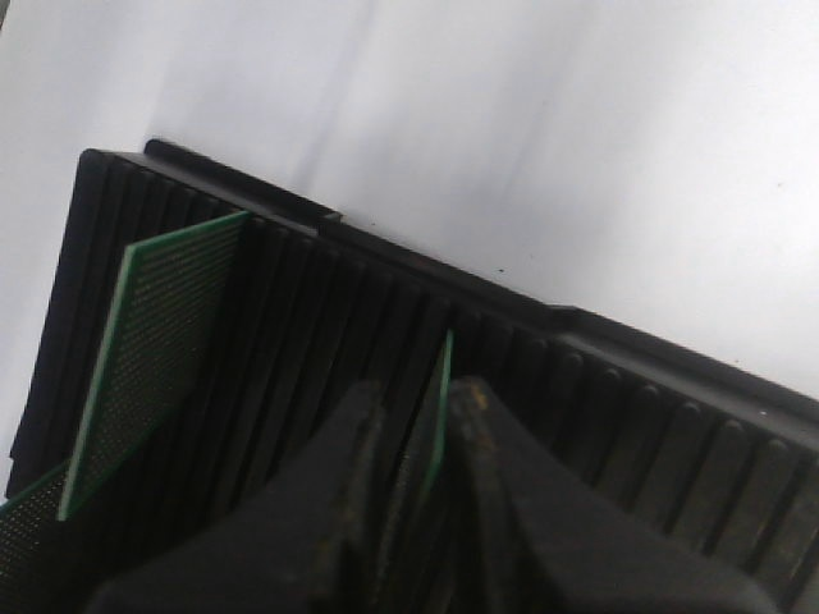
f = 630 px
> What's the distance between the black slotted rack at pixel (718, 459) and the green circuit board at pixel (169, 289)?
Around 13.3 centimeters.
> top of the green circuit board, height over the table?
Its top is 10.2 centimeters up.
